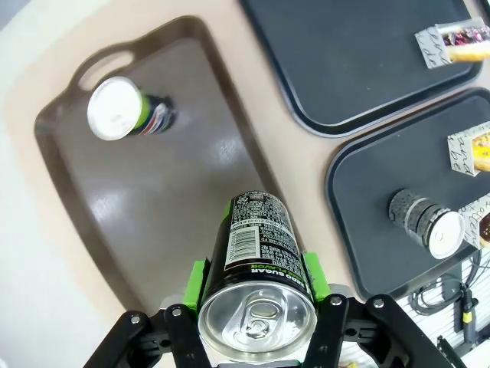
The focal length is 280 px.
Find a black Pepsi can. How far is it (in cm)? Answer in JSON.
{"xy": [256, 238], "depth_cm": 13.7}
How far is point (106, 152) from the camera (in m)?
0.342
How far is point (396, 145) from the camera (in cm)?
32.7
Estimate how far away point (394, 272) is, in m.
0.373
